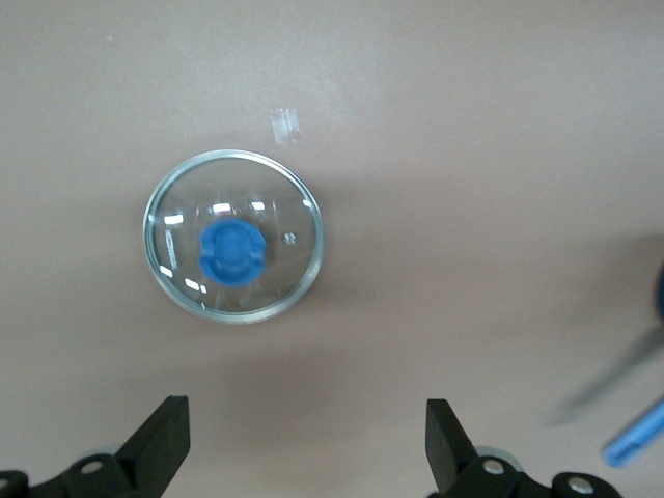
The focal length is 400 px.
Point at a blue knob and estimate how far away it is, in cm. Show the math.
Location: (231, 259)
Opposite edges: (232, 218), (232, 286)
Apparent size = 286 - 218 = 68 px
Physical size ≈ 6.5 cm
Distance from the camera = focal length × physical size / apparent size = 400 × 6.5 / 68 = 38.2 cm
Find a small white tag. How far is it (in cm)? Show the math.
Location: (284, 118)
Opposite edges: (282, 109), (288, 140)
Apparent size = √((288 - 282)² + (140 - 109)²) = 32 px
Physical size ≈ 2.9 cm
Distance from the camera = focal length × physical size / apparent size = 400 × 2.9 / 32 = 36.2 cm
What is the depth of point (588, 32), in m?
0.39
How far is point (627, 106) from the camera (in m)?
0.42
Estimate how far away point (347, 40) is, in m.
0.36
